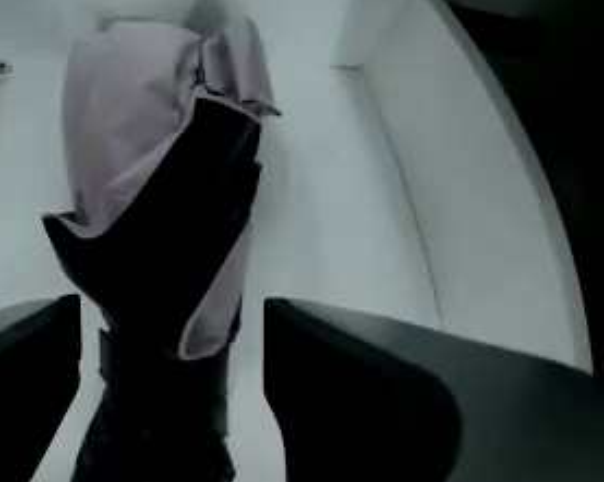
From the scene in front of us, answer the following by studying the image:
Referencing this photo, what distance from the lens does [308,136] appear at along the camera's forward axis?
20.2 centimetres

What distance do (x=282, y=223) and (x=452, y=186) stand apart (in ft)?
0.30

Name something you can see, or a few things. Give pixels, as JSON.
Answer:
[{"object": "umbrella", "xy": [158, 293]}]

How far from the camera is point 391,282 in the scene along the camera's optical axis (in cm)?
20.4

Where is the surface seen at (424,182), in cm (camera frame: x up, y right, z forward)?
(3.0, 7.0, 19.6)

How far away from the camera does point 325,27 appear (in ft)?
0.60

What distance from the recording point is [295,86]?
0.20m

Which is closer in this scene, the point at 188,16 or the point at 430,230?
the point at 188,16

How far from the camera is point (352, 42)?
0.20m

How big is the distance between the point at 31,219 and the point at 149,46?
11.2 centimetres

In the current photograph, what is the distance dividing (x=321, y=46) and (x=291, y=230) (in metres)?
0.12

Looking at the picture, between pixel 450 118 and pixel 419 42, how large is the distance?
0.159 ft

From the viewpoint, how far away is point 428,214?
197mm

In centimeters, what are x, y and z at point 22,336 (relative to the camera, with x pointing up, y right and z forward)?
(-2.7, -5.8, 5.8)

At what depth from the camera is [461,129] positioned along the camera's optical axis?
0.17 metres

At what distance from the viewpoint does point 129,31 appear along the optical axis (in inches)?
3.95

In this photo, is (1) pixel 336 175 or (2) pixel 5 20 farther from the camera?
(1) pixel 336 175
